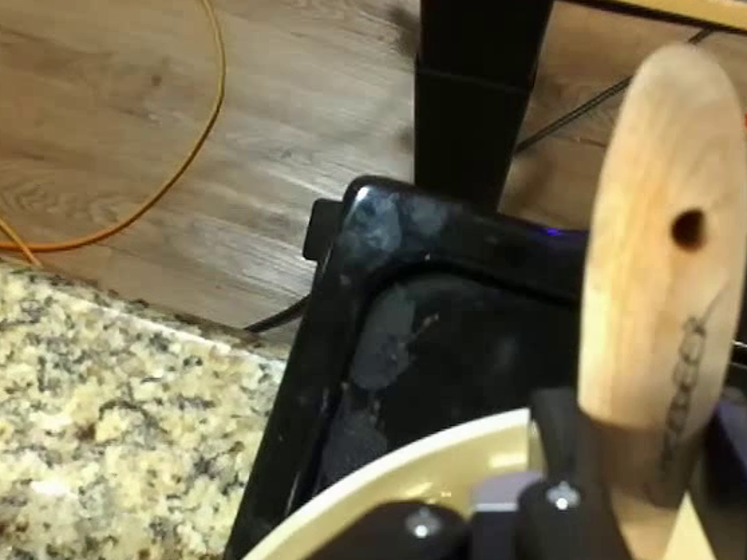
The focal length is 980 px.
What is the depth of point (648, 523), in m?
0.165
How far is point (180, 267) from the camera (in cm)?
127.5
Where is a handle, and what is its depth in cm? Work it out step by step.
Position in the image: (667, 245)
Endpoints: (583, 292), (740, 316)
Apparent span = √((740 − 583)² + (316 − 292)²) = 159 px
Physical span ≈ 2.4 cm
Depth = focal length × physical span ÷ apparent span = 980 × 2.4 ÷ 159 = 14.8 cm
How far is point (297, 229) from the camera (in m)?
1.296
